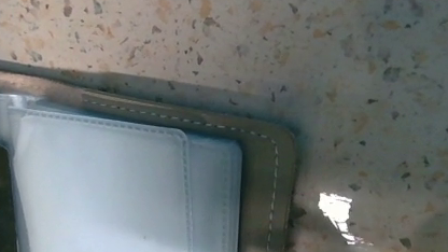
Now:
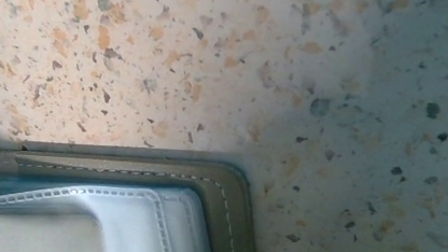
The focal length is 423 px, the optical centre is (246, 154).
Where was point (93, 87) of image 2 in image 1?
[188, 50]
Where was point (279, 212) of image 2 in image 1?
[344, 164]
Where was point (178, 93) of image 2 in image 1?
[267, 58]
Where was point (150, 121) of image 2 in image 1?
[237, 81]
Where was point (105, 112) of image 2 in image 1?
[195, 73]
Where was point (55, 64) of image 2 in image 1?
[155, 28]
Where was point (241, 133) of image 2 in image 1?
[320, 94]
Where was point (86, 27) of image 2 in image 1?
out of view
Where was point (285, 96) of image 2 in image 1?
[363, 64]
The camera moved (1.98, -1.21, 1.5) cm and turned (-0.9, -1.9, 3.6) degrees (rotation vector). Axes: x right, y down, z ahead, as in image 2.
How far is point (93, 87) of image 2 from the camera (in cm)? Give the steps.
In image 1: (188, 50)
Lens distortion: small
Without the rotation = (188, 50) rotated by (0.9, 1.9, -3.6) degrees = (195, 47)
Disparity in x = 195 − 93 = 102 px
Pixels from centre = 195 − 246 = -51 px
Depth = (focal length × move right − pixels from centre × move ahead) ÷ disparity = (423 × 1.98 − (-51) × 1.5) ÷ 102 = (837.54 − (-76.5)) ÷ 102 = 914.04 ÷ 102 = 9.0 cm
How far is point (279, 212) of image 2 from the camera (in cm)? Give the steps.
In image 1: (344, 164)
Lens distortion: small
Without the rotation = (344, 164) rotated by (0.9, 1.9, -3.6) degrees = (359, 151)
Disparity in x = 359 − 279 = 80 px
Pixels from centre = 359 − 246 = 113 px
Depth = (focal length × move right − pixels from centre × move ahead) ÷ disparity = (423 × 1.98 − 113 × 1.5) ÷ 80 = (837.54 − 169.5) ÷ 80 = 668.04 ÷ 80 = 8.4 cm
